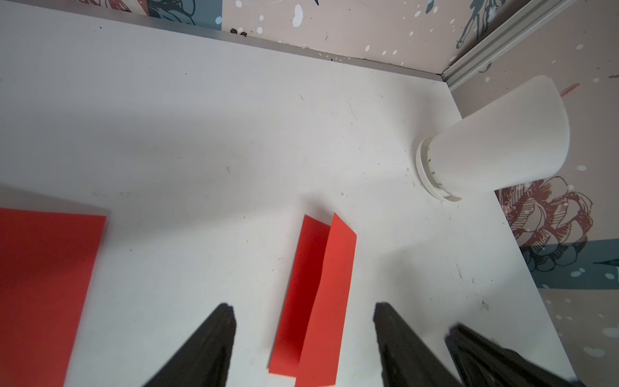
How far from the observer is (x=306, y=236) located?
253 mm

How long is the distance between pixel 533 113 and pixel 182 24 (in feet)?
1.451

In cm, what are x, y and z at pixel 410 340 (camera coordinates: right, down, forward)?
(3.4, 4.6, 7.1)

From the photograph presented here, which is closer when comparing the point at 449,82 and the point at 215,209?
the point at 215,209

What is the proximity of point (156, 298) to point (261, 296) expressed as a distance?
0.288ft

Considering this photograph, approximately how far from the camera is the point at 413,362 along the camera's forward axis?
63 millimetres

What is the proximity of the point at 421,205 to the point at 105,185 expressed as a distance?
40.4cm

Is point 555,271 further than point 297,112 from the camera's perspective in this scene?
Yes

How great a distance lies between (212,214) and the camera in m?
0.217

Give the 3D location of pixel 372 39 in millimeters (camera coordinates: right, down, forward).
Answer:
(133, -276, 428)

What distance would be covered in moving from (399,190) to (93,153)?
0.373 m

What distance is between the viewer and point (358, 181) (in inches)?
12.41

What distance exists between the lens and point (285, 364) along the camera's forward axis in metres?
0.204

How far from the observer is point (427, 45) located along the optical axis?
493 millimetres

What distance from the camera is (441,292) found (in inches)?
12.55

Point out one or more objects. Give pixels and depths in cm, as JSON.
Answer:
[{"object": "white cup", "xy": [496, 140], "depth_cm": 27.3}]

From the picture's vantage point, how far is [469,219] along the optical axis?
15.98 inches
